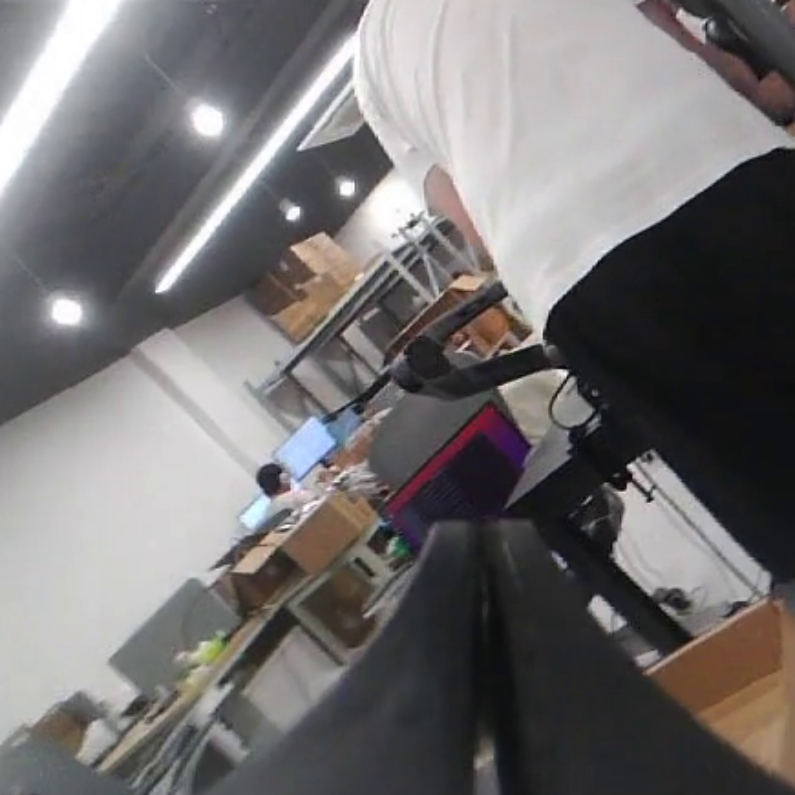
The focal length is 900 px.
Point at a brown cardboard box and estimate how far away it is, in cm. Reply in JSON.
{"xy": [335, 527], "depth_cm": 363.3}
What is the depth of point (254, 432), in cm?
613.4
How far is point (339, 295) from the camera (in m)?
6.420
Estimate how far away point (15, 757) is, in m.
2.518
